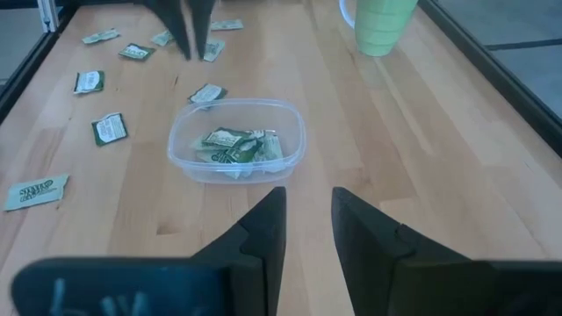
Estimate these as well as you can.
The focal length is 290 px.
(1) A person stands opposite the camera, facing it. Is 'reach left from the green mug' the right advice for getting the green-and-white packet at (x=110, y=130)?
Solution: no
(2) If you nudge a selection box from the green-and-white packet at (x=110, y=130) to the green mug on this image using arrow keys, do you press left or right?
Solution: right
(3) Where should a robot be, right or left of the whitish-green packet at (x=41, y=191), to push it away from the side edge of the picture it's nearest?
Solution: left
